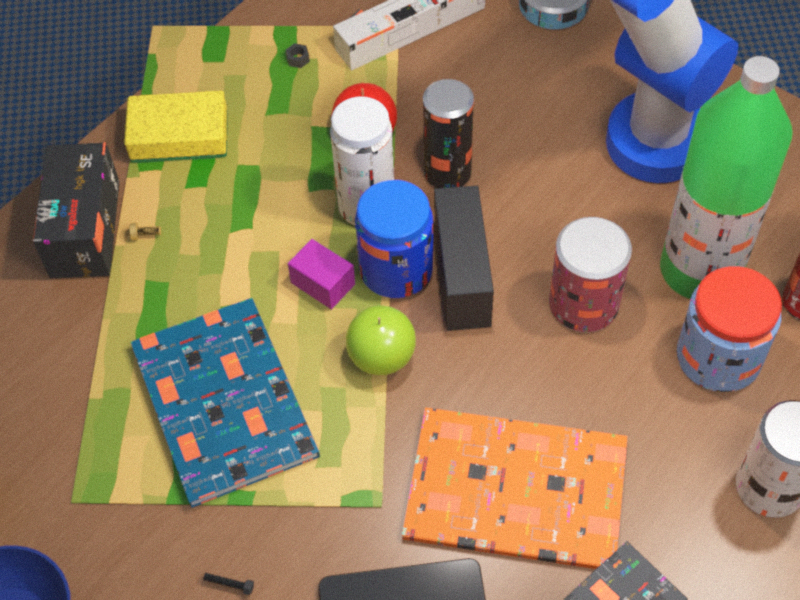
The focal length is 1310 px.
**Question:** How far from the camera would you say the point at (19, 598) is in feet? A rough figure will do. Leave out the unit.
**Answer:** 4

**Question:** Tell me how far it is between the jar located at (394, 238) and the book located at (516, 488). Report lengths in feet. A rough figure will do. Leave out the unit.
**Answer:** 1

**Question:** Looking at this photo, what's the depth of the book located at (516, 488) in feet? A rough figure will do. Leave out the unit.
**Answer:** 4

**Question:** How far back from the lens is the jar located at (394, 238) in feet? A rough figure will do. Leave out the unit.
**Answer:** 4

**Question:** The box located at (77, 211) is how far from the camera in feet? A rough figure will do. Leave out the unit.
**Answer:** 5

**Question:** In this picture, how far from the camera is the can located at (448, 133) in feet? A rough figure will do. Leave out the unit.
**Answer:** 5

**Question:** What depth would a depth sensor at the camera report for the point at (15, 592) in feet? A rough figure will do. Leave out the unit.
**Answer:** 4

